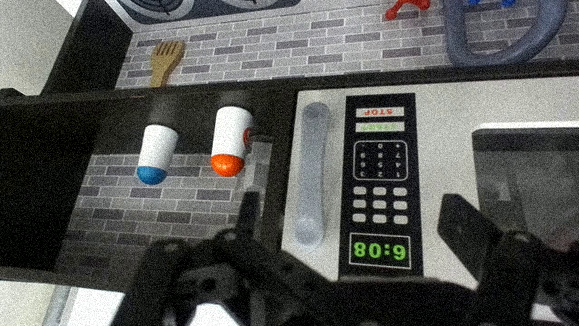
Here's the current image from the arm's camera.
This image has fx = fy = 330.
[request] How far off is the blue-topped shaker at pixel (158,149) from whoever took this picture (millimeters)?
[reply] About 329 mm
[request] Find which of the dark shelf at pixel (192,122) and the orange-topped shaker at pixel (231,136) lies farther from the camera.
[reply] The dark shelf
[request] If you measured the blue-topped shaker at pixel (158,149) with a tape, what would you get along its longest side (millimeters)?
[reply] About 60 mm
